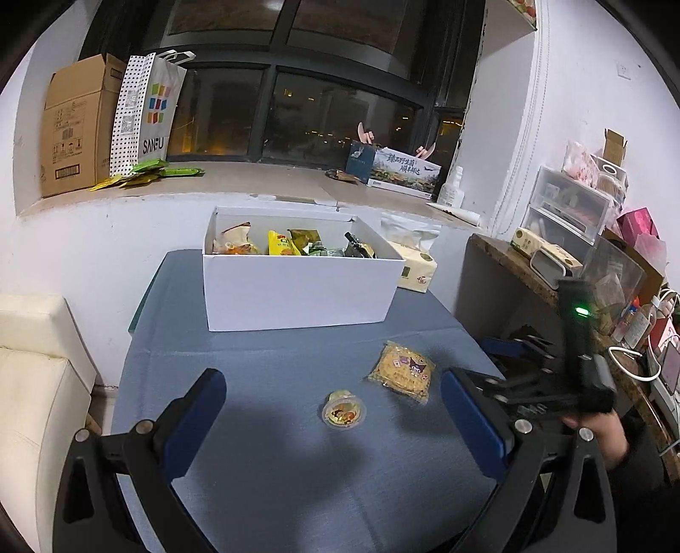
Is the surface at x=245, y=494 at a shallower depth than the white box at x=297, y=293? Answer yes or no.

yes

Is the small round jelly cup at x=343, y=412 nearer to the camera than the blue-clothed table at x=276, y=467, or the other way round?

the blue-clothed table

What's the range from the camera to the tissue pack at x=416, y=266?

about 51.9 cm

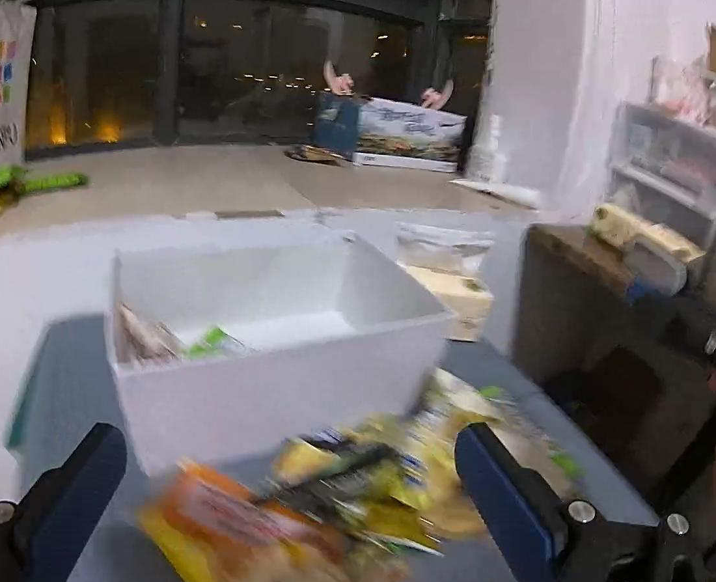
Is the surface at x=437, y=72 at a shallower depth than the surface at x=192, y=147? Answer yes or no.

no

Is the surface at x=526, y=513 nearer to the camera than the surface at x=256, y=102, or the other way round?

the surface at x=526, y=513

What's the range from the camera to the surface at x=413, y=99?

about 110.2 cm

